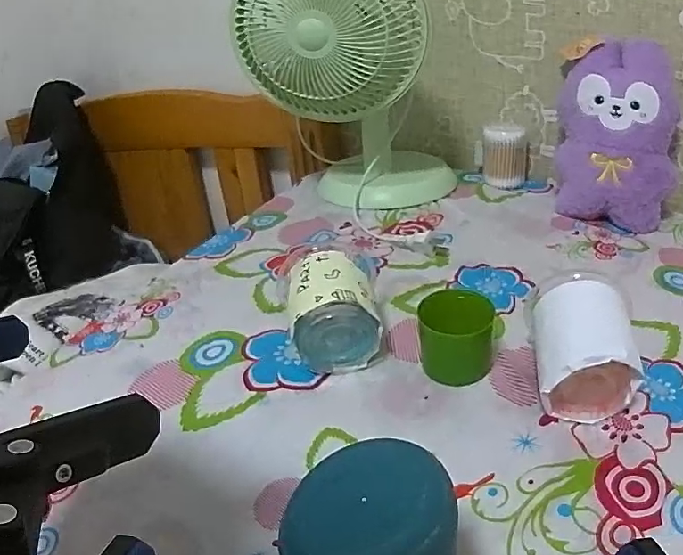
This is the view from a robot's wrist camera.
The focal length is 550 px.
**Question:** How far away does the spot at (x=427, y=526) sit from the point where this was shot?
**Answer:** Maybe 15.1 cm.

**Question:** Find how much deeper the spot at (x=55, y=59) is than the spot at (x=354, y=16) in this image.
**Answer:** Something like 60.1 cm.

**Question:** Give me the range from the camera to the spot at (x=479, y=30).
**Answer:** It's about 64.3 cm away.

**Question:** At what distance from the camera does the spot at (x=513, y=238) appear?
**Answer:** Approximately 55.1 cm.

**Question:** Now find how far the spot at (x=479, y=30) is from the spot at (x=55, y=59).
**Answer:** About 97.6 cm, straight-line.

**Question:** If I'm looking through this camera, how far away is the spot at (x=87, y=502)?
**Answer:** Its depth is about 30.4 cm.

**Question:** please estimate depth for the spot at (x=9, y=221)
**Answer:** I'd estimate 93.8 cm.

